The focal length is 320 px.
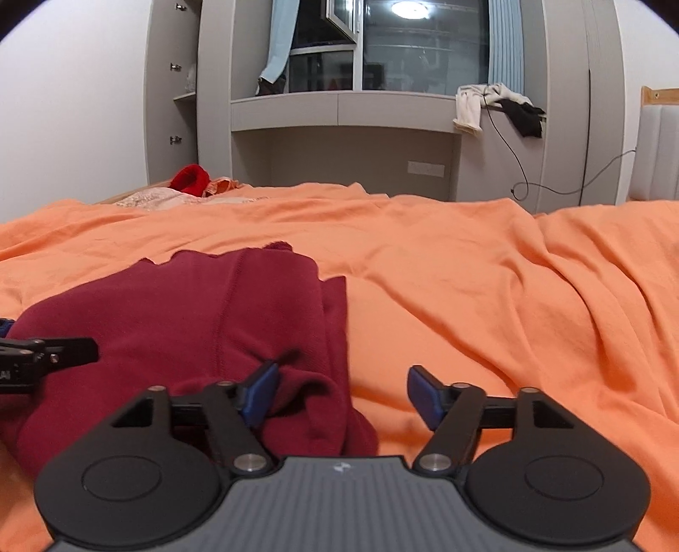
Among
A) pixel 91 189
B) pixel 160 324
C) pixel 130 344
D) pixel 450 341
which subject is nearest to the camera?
pixel 130 344

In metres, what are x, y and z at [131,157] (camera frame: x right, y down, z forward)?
(-1.382, -0.910, 1.562)

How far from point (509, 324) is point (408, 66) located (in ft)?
8.30

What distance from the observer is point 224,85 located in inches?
61.45

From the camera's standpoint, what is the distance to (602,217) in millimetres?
360

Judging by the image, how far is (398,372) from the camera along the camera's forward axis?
0.685ft

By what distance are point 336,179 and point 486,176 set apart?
3.686 ft

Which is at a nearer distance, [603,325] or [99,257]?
[603,325]

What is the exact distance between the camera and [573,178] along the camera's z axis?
1.30 metres

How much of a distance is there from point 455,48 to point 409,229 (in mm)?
2394

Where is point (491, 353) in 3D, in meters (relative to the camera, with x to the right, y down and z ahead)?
(0.110, 0.042, 0.213)

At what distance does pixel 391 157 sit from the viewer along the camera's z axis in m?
2.04

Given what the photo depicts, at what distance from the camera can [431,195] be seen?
2083mm

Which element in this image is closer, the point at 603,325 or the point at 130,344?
the point at 130,344

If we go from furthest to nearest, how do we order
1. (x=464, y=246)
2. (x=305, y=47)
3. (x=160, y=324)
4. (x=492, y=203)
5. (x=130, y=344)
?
(x=305, y=47) → (x=492, y=203) → (x=464, y=246) → (x=160, y=324) → (x=130, y=344)

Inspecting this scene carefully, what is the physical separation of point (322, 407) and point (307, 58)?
8.965 ft

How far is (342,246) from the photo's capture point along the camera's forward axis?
1.269 ft

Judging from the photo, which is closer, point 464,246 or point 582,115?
point 464,246

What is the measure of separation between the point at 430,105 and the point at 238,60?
1266mm

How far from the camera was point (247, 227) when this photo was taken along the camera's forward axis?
458 millimetres

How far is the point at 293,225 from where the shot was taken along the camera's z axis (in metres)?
0.47

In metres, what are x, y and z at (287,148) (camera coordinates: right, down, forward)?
(-0.420, -1.120, 2.159)

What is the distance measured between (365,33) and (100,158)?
2127 millimetres
